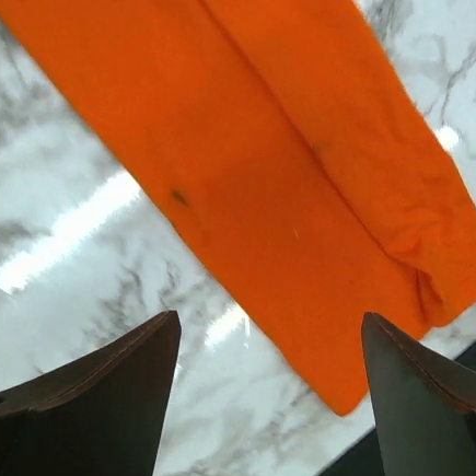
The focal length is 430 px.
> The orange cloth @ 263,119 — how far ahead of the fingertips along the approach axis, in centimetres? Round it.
around 19cm
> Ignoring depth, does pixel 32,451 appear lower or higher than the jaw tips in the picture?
lower
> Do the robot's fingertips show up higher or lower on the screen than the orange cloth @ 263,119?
lower
